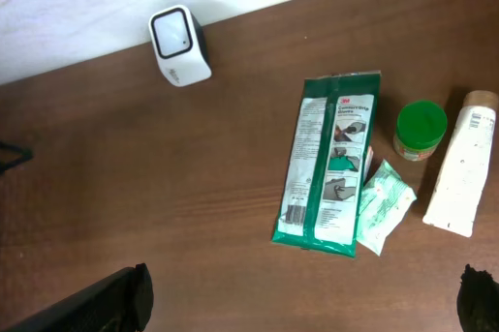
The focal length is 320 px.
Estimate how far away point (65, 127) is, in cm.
70.0
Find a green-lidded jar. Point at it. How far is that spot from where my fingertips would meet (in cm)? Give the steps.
Where the fingertips would meet: pixel (296, 288), depth ≈ 9.5 cm
Green-lidded jar: pixel (422, 121), depth ≈ 43.7 cm
Ahead = object depth − fingertip depth = 43.7 − 9.5 = 34.2 cm
Right of the fingertips ≈ 17.6 cm
Down from the fingertips ≈ -10.7 cm
Total distance = √(ahead² + right² + down²) = √(34.2² + 17.6² + (-10.7)²) = 39.9 cm
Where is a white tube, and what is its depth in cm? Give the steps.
Pixel: (451, 212)
Edges: (446, 229), (491, 92)
Span in pixels = √((491 − 446)² + (229 − 92)²) = 144 px
Real span ≈ 21.4 cm
Distance = focal length × real span / span in pixels = 320 × 21.4 / 144 = 47.6 cm
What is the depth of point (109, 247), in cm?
59.2
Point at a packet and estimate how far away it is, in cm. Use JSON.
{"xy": [317, 214], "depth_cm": 49.2}
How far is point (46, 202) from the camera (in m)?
0.655
